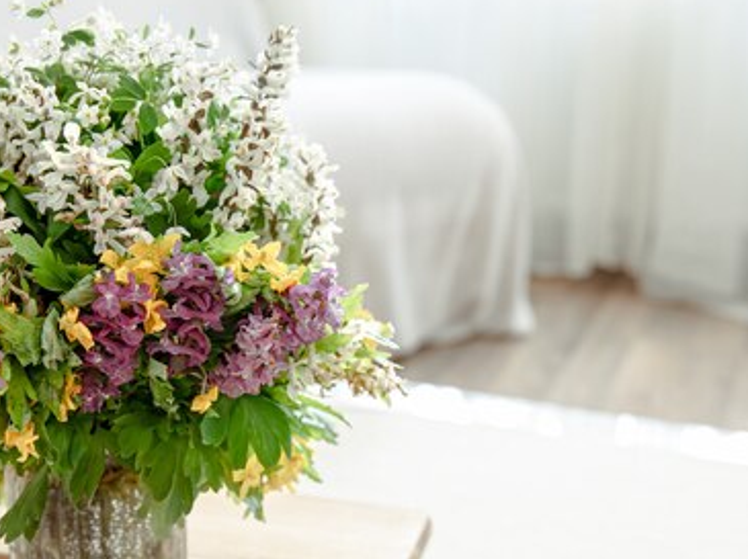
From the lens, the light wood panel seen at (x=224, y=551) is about 106.3 centimetres away.
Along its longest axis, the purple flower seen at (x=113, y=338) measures 5.9 centimetres.
